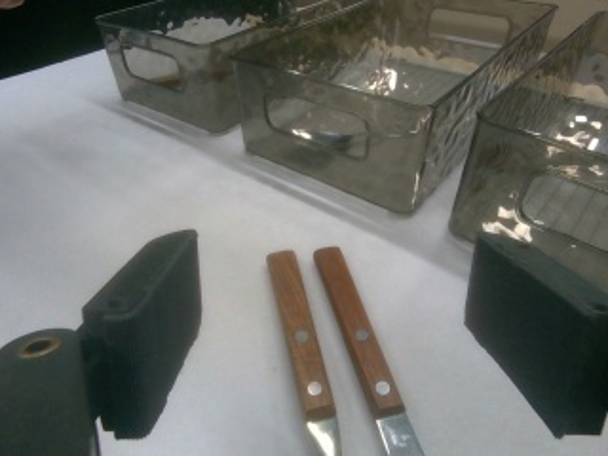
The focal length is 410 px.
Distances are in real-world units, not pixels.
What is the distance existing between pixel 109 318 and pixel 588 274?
0.732ft

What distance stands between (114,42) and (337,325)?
336 millimetres

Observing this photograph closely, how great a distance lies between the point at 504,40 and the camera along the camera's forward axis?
409 millimetres

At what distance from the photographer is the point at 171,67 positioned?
1.126 ft

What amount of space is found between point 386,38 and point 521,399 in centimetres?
40.1

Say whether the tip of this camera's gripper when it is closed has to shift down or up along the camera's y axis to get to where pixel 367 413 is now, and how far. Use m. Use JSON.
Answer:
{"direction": "down", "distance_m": 0.072}

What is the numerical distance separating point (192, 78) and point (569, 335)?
1.082ft

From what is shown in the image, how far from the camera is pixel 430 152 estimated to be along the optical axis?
24.8 cm

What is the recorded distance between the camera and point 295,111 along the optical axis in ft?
1.101

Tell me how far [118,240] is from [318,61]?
23.8 cm

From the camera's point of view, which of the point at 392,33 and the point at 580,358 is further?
the point at 392,33

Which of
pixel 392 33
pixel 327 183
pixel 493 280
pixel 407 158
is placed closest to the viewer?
pixel 493 280

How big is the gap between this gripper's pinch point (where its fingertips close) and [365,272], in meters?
0.128

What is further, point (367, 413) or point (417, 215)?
point (417, 215)

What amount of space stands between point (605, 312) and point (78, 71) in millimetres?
563

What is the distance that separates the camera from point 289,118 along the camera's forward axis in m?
0.338

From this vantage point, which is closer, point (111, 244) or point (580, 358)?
point (580, 358)

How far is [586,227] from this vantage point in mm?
253

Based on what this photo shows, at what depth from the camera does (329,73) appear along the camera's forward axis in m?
0.400

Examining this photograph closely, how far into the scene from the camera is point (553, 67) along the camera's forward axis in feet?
0.968

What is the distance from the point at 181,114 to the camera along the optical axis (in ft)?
1.228

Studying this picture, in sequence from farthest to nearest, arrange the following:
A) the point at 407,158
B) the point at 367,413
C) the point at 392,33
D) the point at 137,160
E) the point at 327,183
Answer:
1. the point at 392,33
2. the point at 137,160
3. the point at 327,183
4. the point at 407,158
5. the point at 367,413

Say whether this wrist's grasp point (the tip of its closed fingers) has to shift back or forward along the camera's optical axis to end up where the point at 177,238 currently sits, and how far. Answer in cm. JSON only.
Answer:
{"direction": "back", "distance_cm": 2.2}

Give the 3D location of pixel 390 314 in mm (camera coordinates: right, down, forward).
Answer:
(44, 44, 214)

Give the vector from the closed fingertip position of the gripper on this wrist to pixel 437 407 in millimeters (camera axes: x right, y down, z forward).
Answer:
(50, 70, 64)

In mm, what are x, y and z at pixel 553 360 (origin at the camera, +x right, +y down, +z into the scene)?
(44, 23, 73)

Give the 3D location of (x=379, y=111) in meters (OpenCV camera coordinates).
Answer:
(0.043, -0.066, 0.235)
